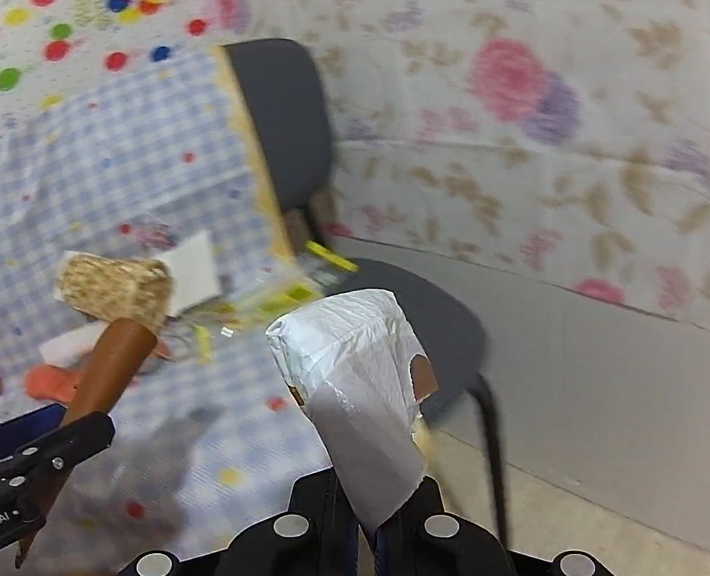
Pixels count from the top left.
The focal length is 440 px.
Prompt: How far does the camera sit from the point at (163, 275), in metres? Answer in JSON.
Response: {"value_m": 0.487}

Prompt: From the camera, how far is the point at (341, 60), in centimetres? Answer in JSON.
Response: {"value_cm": 65.7}

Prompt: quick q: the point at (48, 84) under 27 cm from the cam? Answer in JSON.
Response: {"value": false}

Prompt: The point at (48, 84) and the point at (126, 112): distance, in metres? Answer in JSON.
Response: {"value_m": 0.285}

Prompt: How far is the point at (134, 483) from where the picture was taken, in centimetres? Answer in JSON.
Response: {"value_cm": 28.3}

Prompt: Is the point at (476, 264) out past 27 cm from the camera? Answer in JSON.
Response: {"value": true}

